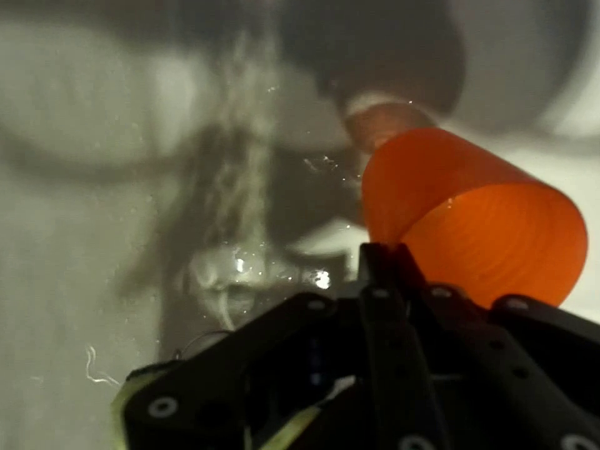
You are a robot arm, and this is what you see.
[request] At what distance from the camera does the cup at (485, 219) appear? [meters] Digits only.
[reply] 0.200
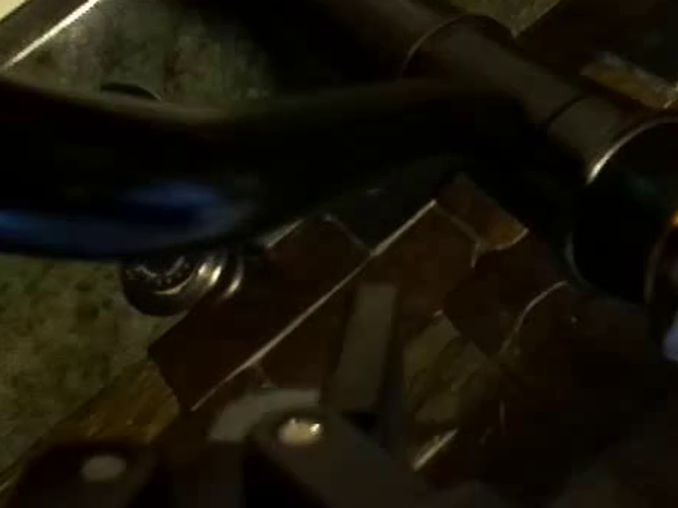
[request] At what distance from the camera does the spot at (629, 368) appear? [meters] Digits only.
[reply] 0.374
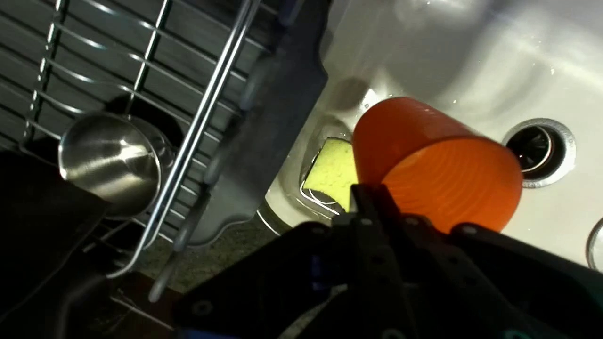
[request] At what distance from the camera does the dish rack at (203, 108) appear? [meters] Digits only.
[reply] 0.240
